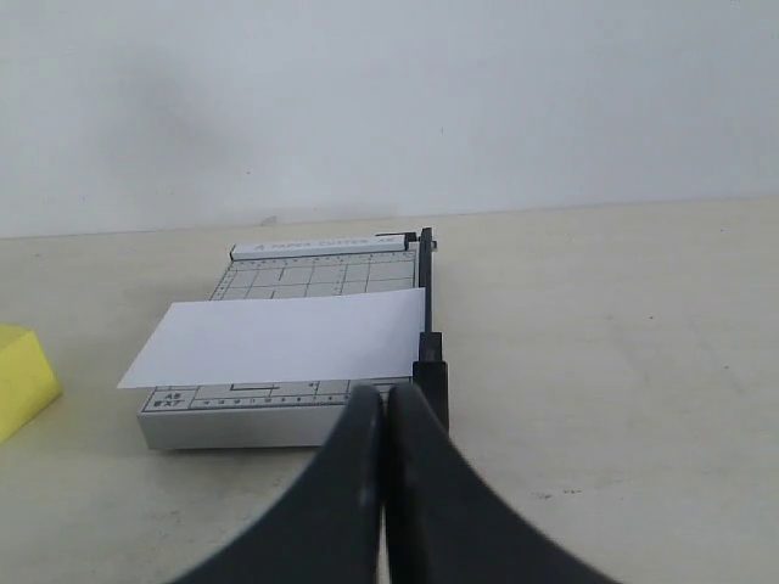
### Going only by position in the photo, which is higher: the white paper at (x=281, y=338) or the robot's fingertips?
The white paper at (x=281, y=338).

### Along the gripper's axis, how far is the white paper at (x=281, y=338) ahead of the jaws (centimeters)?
29.3 cm.

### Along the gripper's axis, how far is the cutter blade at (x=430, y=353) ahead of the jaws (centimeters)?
21.9 cm.

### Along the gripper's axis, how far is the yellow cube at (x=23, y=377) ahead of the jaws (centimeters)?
28.5 cm.

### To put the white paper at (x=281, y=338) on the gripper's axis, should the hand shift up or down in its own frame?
Down.

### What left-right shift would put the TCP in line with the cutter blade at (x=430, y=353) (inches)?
Right by 1.1 in.

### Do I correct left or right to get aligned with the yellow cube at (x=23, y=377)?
Left.

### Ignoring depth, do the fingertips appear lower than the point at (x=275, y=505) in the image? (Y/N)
N.

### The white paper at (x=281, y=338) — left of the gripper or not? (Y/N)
Y.

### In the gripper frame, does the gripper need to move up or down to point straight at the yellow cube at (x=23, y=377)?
Down.

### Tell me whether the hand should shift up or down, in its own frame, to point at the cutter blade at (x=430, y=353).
Down.

